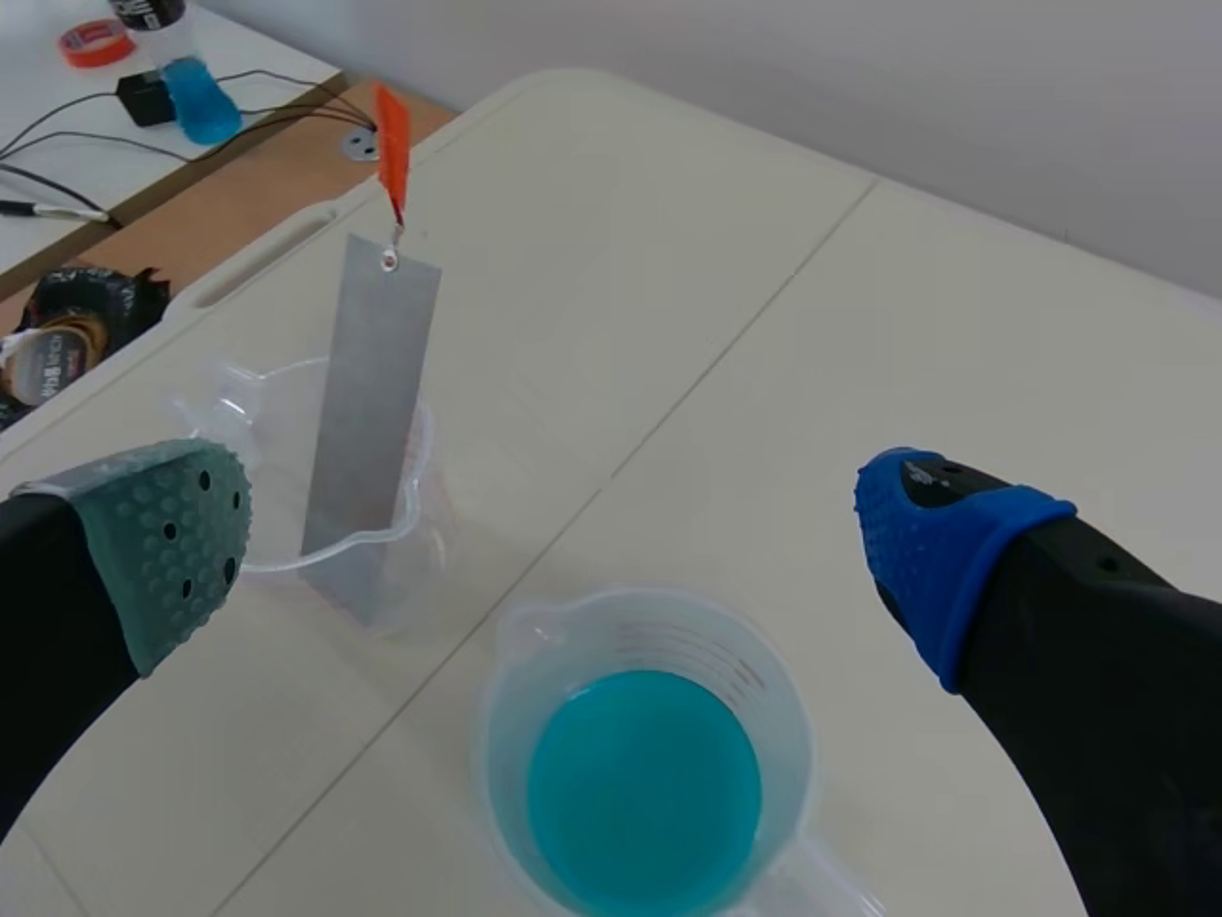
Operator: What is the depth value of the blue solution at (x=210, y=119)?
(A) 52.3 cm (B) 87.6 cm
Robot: B
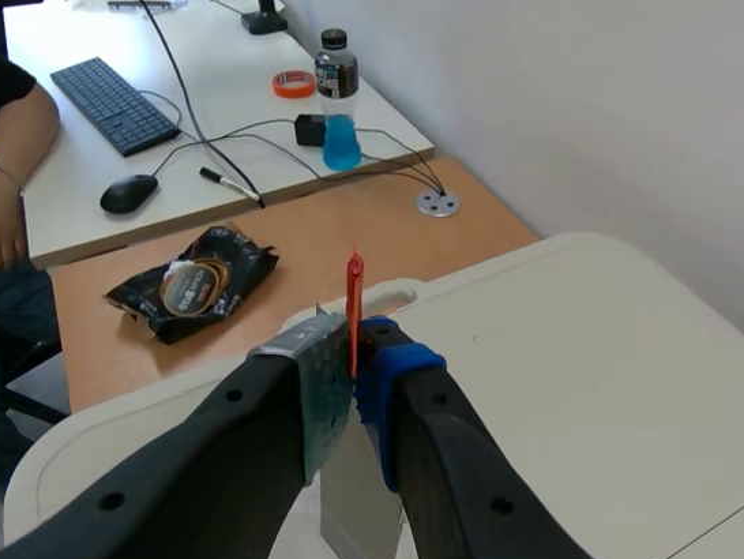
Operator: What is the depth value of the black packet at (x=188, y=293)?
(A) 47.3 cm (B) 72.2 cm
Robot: B
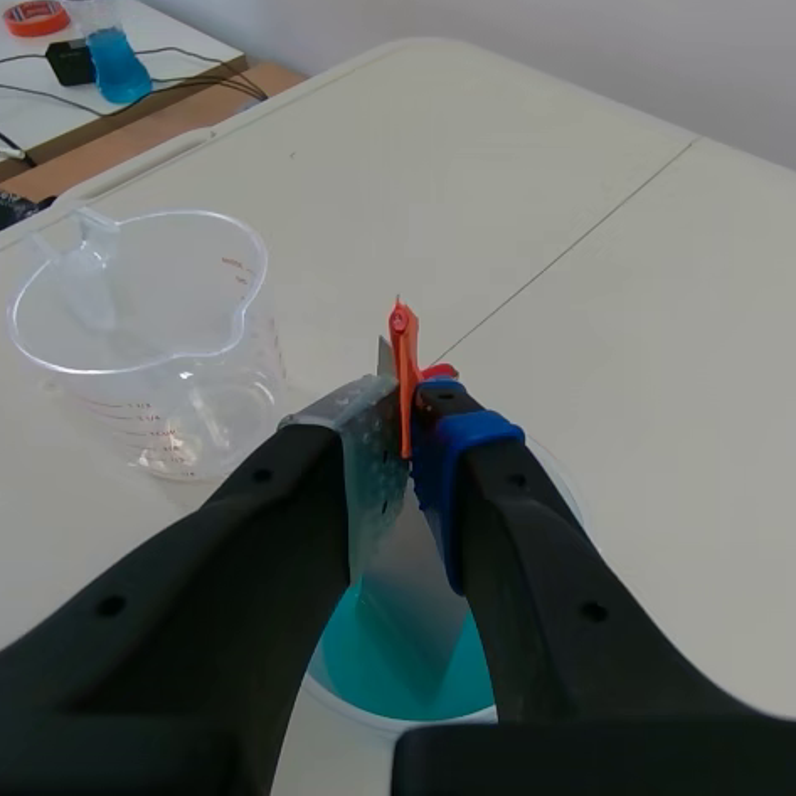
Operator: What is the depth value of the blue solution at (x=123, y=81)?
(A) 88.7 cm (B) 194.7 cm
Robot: A
